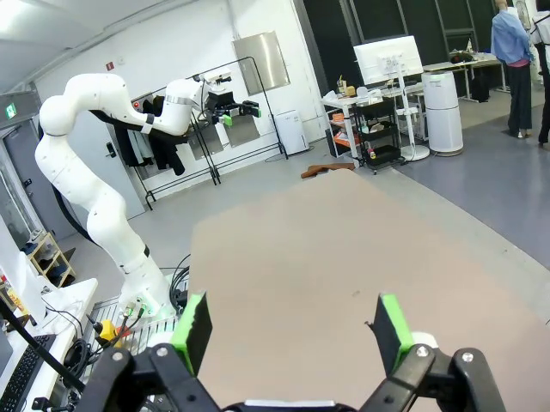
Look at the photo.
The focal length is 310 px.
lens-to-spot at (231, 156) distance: 14.1 ft
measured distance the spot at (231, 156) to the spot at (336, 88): 6.0 ft
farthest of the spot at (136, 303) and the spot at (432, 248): the spot at (136, 303)
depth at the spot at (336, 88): 13.8 ft
